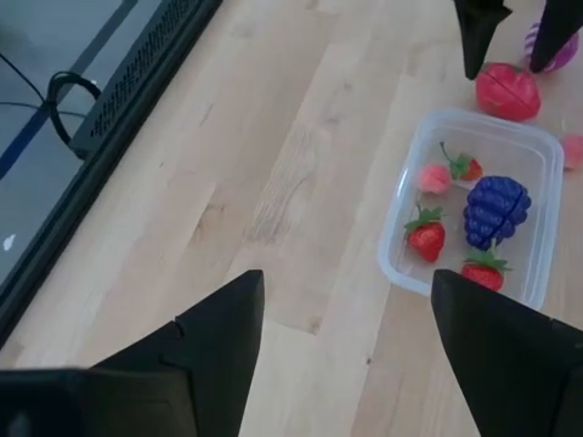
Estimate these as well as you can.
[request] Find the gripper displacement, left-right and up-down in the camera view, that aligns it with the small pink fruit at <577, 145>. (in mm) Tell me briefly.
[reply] Adjust 232 millimetres right and 0 millimetres up.
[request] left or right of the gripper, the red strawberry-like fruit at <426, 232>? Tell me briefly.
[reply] Right, that's it.
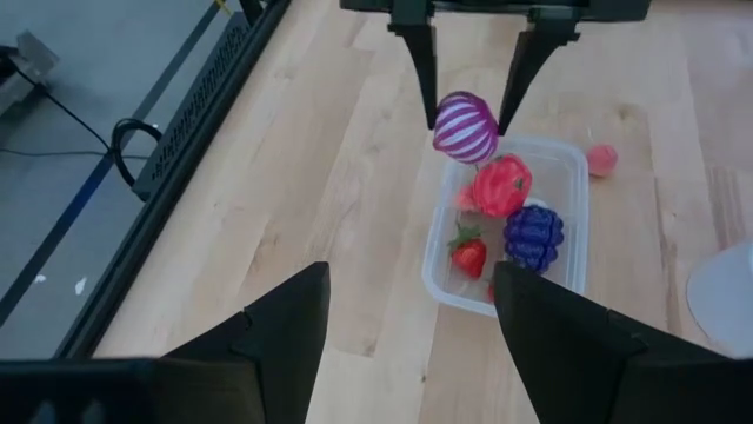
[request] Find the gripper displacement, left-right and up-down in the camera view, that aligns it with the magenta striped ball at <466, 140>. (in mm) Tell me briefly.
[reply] Adjust 50 millimetres right and 14 millimetres up.
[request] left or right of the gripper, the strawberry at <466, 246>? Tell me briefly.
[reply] Right, that's it.
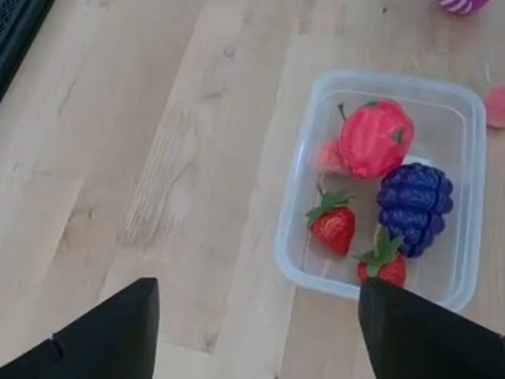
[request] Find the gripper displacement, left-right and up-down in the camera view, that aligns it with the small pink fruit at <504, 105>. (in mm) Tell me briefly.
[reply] Adjust 210 millimetres right and 17 millimetres up.
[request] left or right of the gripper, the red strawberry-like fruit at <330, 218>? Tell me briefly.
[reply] Right, that's it.
